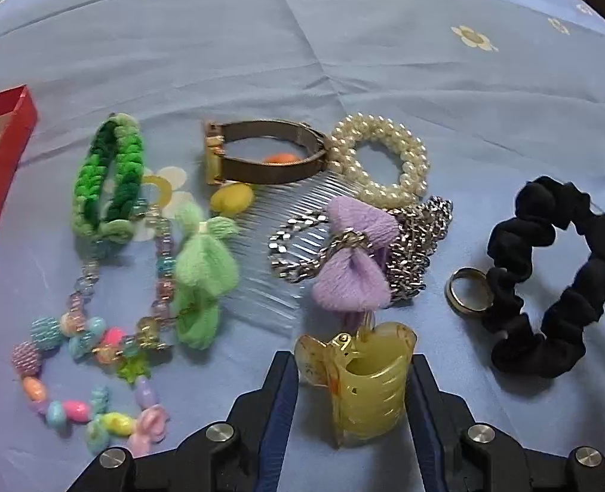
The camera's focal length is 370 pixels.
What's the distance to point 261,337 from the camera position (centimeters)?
roughly 13.3 centimeters

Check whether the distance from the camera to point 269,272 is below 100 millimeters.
nope

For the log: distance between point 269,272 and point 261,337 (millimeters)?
roughly 26 millimeters

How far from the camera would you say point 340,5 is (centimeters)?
roughly 29.2 centimeters

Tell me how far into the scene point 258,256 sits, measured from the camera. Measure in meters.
roughly 0.149 meters

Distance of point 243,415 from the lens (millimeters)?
roughly 86 millimeters

